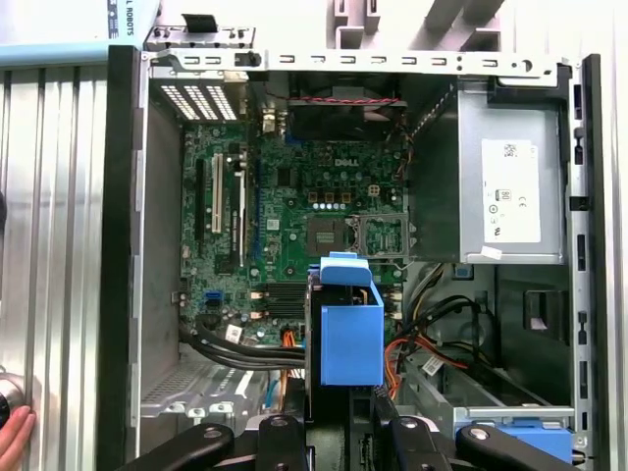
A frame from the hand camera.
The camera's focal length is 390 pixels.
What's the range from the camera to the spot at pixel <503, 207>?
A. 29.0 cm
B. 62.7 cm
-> A
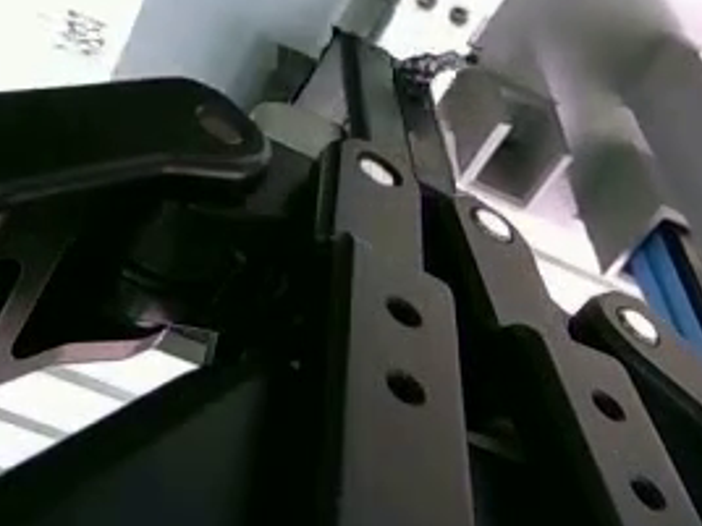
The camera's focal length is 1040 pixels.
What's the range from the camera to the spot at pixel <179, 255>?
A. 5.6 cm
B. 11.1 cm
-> B
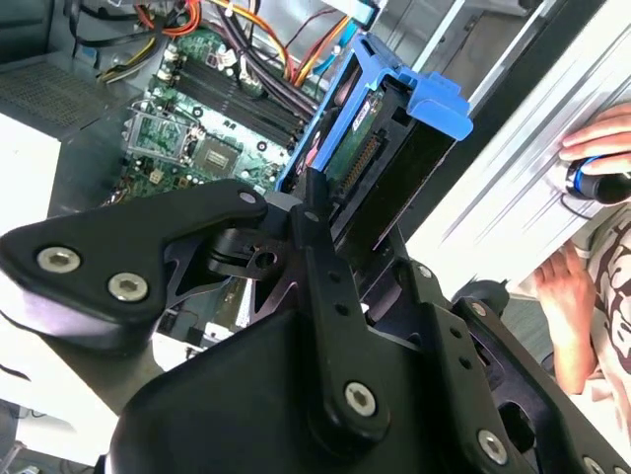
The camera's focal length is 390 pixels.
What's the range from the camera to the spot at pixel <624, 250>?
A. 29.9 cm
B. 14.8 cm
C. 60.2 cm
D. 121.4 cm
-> C
